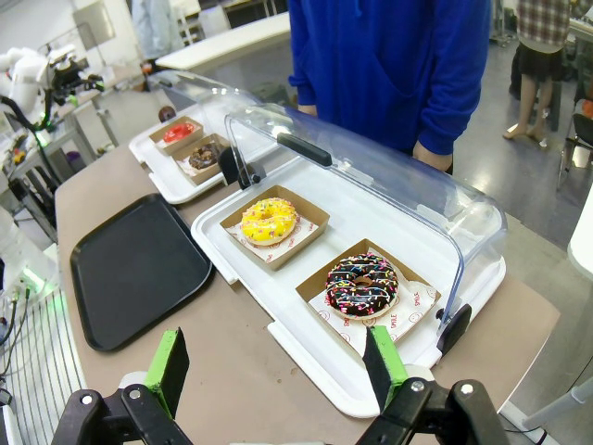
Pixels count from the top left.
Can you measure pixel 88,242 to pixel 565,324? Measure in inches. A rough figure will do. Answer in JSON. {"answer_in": 64}
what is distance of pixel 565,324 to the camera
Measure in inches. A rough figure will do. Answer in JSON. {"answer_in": 39}
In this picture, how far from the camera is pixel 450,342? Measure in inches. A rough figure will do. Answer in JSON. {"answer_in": 14}
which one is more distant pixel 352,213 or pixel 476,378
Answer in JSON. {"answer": "pixel 352,213"}
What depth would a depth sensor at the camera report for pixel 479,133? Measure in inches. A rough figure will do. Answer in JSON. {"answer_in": 78}
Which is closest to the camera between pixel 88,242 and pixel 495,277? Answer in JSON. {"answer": "pixel 495,277"}
